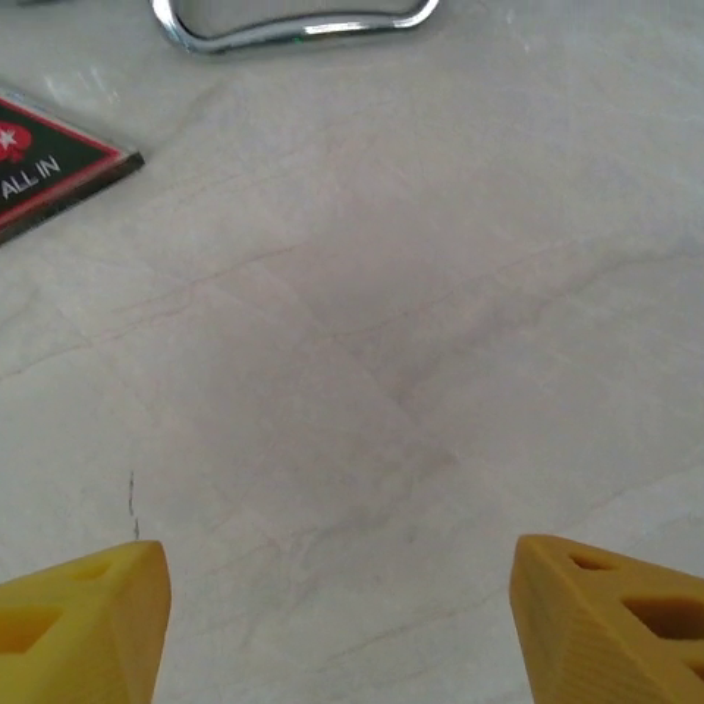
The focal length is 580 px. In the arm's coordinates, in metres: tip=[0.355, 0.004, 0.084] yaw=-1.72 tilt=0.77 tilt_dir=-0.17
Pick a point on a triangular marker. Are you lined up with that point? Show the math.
Triangular marker: at (28, 165)
Going straight down, the gripper lands at: (334, 558)
Error right in the picture ~ -0.098 m
Error up in the picture ~ 0.123 m
Picture right, in the arm's axes = (cos(yaw), sin(yaw)) = (cos(-1.72), sin(-1.72)) = (-0.149, -0.989)
Picture up, in the arm's axes = (-sin(yaw), cos(yaw)) = (0.989, -0.149)
Move = error right * picture right + error up * picture up = -0.098 * (-0.149, -0.989) + 0.123 * (0.989, -0.149) = (0.136, 0.079) m
Target = tip + move = (0.355, 0.004) + (0.136, 0.079) = (0.491, 0.083) m
Length of the move = sqrt(0.136**2 + 0.079**2) = 0.157 m
Lined up (within 0.02 m)? 0.157 >= 0.02, so no
